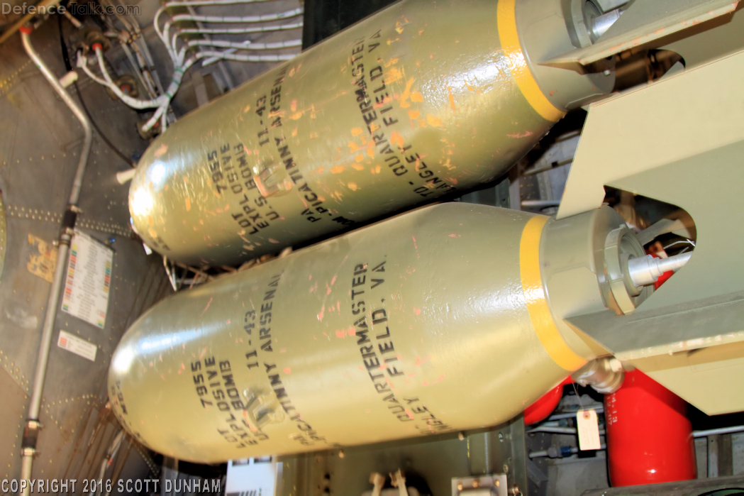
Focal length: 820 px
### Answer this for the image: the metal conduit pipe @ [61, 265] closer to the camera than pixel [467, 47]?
No.

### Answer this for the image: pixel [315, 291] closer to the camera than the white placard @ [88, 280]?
Yes.

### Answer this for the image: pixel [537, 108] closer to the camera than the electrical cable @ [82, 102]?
Yes.

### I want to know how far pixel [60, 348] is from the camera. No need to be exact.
180 cm.

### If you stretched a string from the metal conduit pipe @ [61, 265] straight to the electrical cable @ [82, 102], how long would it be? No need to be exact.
43 cm.

